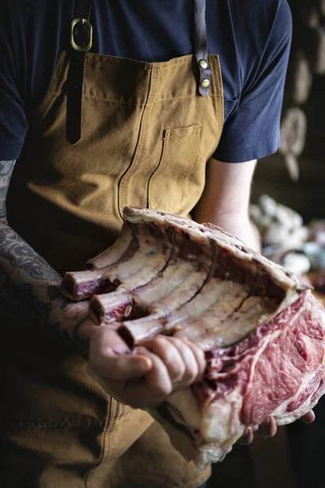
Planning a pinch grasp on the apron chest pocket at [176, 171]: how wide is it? 7.2 cm
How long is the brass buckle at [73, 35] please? 4.6 cm
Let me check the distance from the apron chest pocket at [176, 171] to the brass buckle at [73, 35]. 27.7 cm
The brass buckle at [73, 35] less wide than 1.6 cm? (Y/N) N
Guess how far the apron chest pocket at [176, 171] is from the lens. 132.2 cm
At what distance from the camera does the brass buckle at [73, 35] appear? 117.6 cm
